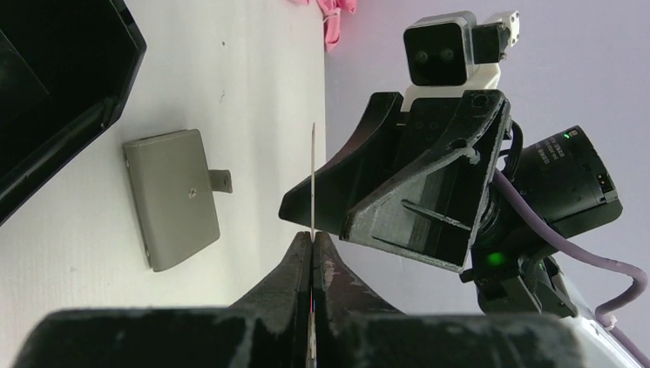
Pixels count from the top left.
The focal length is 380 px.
closer one (the card at [313, 200], the point at [612, 337]) = card at [313, 200]
3D distance between the point at [612, 337] and the card at [313, 200] (cm) = 33
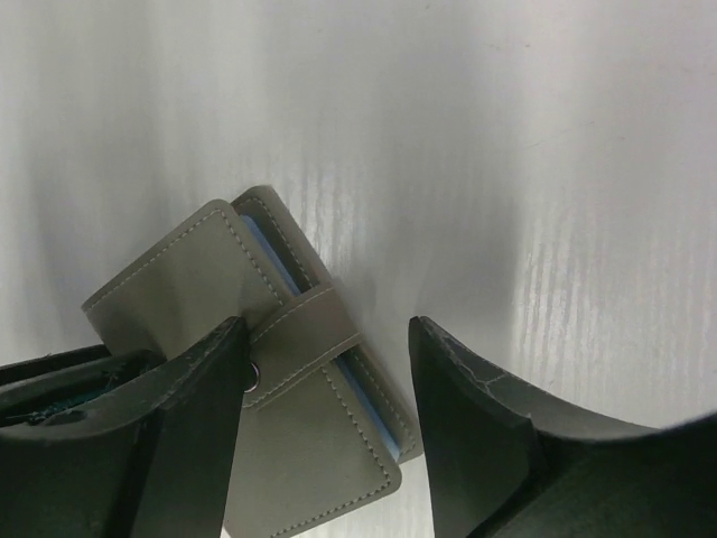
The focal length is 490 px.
3D distance between the point at [138, 250] and the card holder at [186, 269] (cm) = 3
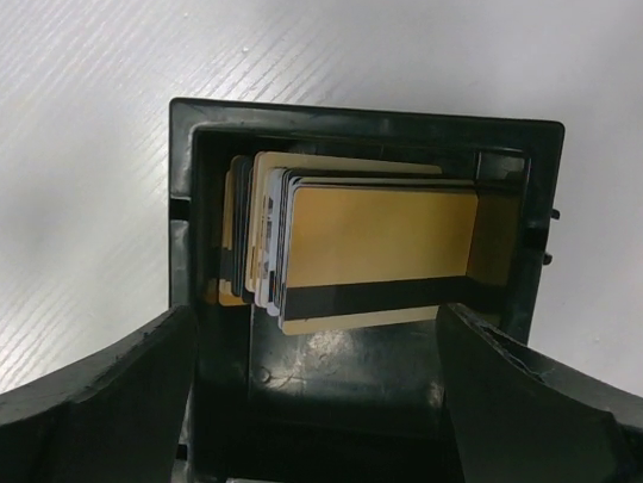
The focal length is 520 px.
3D distance between the credit cards at [378, 254] and the open black plastic box at [367, 117] (cm) = 6
